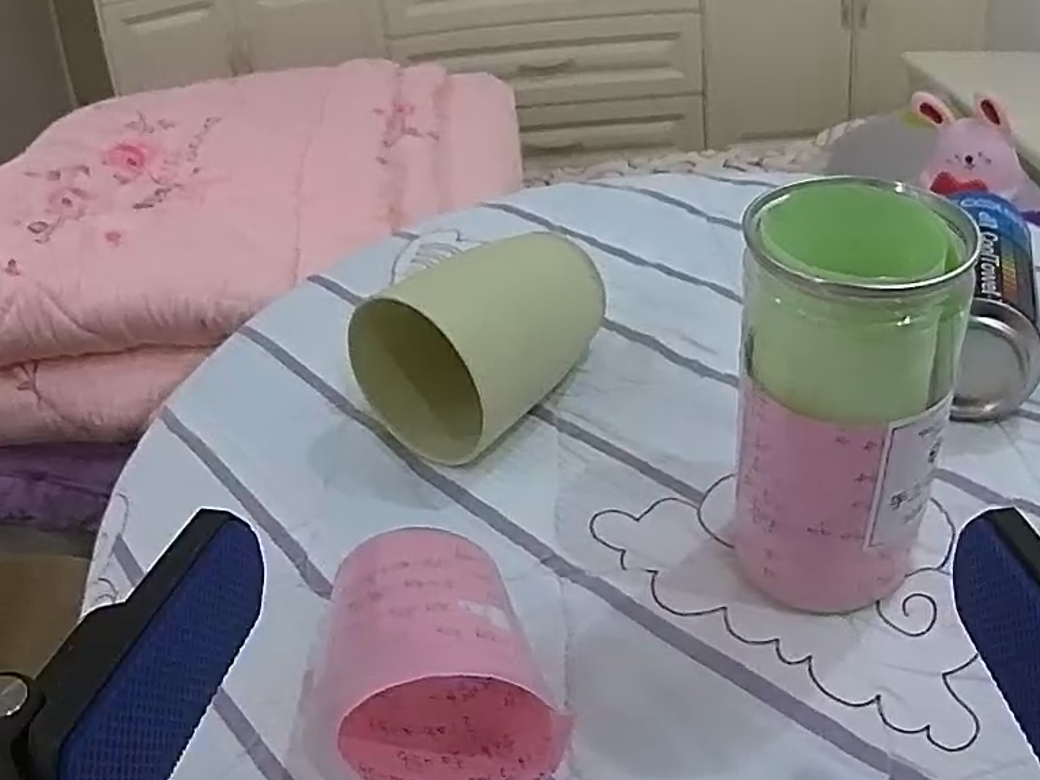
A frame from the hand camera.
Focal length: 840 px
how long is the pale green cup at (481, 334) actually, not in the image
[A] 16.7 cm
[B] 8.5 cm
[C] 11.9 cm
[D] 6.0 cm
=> C
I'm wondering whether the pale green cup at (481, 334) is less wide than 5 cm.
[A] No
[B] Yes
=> A
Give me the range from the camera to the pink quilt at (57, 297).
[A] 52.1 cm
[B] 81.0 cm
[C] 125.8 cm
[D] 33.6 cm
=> B
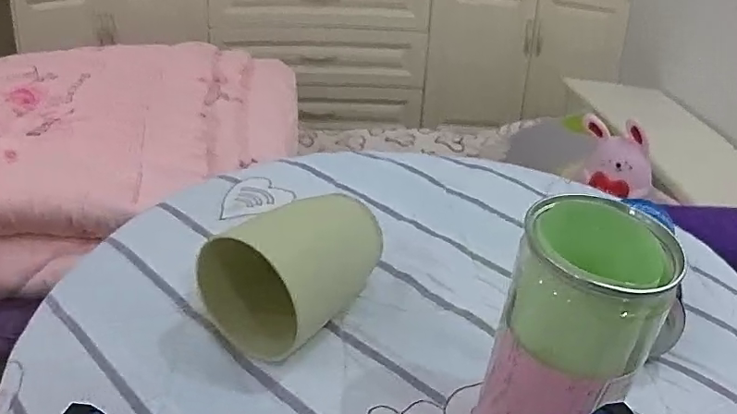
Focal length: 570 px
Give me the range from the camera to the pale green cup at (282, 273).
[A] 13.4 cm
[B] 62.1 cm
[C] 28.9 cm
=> C
